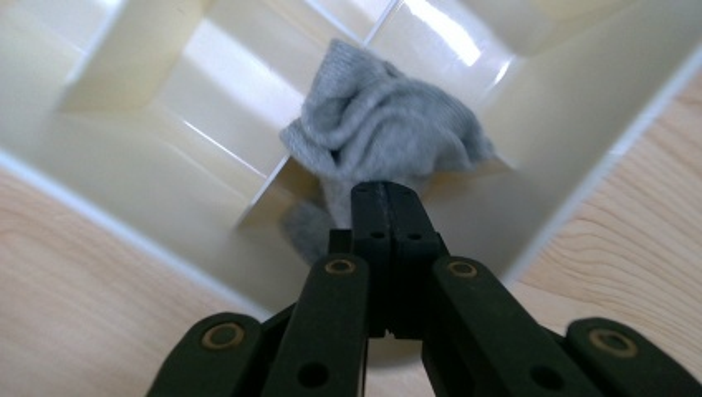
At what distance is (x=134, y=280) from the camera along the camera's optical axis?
0.16m

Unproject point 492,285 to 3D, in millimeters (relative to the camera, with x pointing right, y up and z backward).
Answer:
(26, -16, -65)

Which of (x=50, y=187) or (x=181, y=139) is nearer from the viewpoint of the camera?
(x=50, y=187)

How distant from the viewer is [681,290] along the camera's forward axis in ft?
0.58

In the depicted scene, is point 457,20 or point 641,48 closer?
point 641,48

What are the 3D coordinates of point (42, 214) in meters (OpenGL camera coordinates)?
(-0.130, -0.006, -0.151)

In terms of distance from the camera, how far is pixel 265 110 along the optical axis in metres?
0.14

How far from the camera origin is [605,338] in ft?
0.18

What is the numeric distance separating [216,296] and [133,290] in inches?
1.46

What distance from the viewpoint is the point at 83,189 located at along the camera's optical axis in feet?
0.25

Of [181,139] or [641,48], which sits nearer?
[641,48]

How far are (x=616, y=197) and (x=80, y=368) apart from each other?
0.26 metres

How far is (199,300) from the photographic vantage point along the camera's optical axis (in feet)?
0.54

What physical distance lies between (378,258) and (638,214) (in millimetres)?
156

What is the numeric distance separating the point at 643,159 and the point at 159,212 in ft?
0.64

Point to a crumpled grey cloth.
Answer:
(389, 131)

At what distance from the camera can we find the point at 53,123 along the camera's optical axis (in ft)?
0.30

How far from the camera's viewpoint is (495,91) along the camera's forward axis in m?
0.15
